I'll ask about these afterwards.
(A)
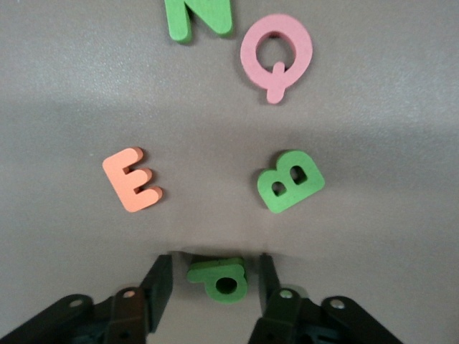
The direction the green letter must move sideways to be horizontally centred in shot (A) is left.
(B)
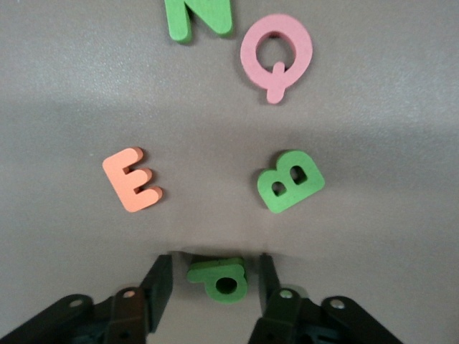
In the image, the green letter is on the right.
